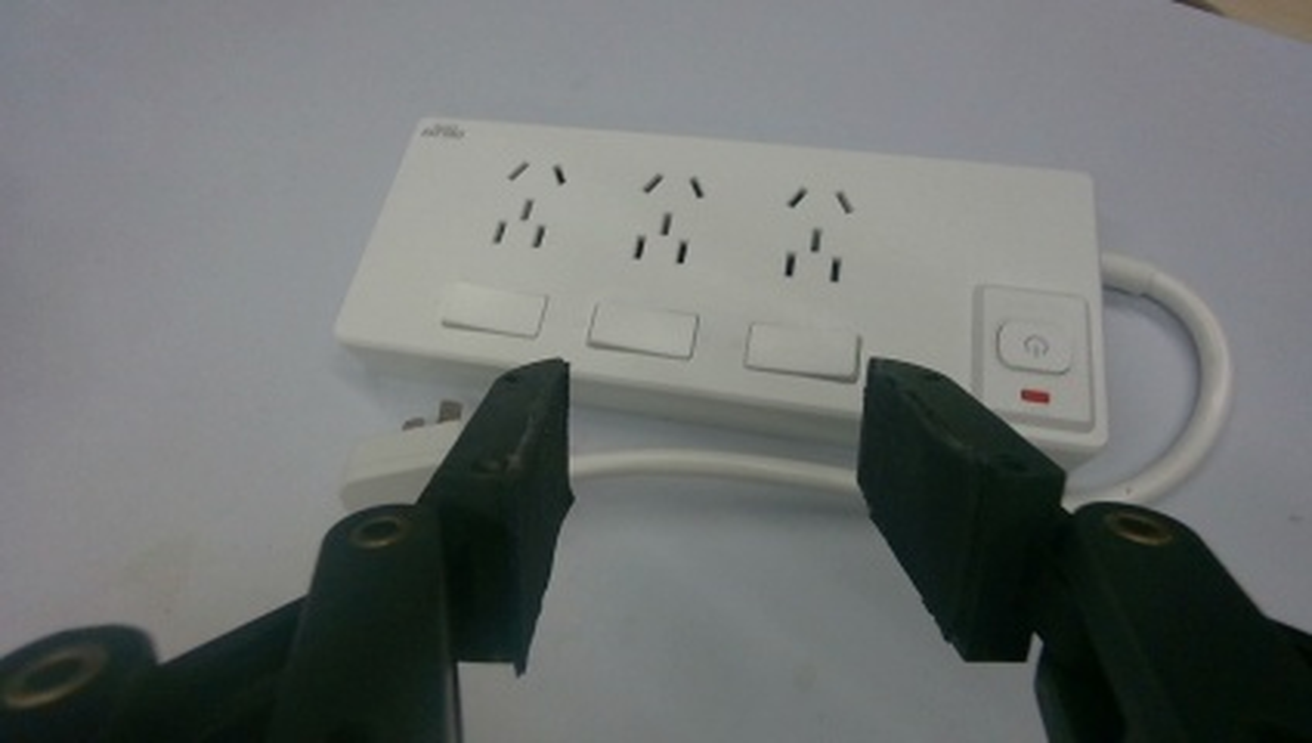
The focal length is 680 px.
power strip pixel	(728, 292)
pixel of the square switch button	(1035, 342)
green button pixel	not in frame
